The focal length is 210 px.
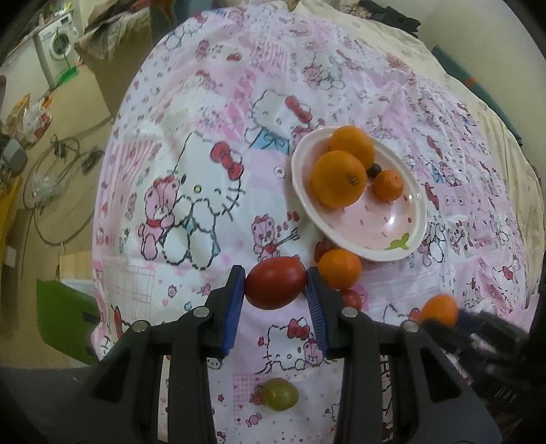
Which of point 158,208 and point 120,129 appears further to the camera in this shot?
point 120,129

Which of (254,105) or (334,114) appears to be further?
(334,114)

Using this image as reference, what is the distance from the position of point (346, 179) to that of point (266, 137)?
0.116 metres

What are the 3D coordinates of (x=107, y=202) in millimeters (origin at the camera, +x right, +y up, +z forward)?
(-211, 22, 204)

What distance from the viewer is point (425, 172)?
29.3 cm

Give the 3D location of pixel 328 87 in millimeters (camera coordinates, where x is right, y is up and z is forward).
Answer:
(99, 241, 323)

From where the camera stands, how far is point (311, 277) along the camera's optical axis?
0.106 m

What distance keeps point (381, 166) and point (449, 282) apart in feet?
0.676

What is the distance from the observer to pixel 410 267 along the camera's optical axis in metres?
0.220

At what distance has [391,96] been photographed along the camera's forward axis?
0.368 meters

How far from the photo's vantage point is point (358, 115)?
319 mm

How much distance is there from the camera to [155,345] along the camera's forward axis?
6.1 cm

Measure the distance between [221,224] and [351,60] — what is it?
0.557m

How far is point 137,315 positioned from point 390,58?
3.157 feet

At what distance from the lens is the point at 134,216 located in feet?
0.563

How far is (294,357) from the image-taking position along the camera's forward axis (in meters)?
0.161

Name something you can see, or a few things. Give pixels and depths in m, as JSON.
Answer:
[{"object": "plate", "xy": [414, 194], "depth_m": 0.256}, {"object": "dark little fruit", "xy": [375, 169], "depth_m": 0.269}, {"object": "green fruit", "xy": [280, 393], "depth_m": 0.126}, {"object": "red tomato", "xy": [274, 288], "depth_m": 0.108}, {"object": "pink cartoon cloth", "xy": [191, 143], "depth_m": 0.199}]
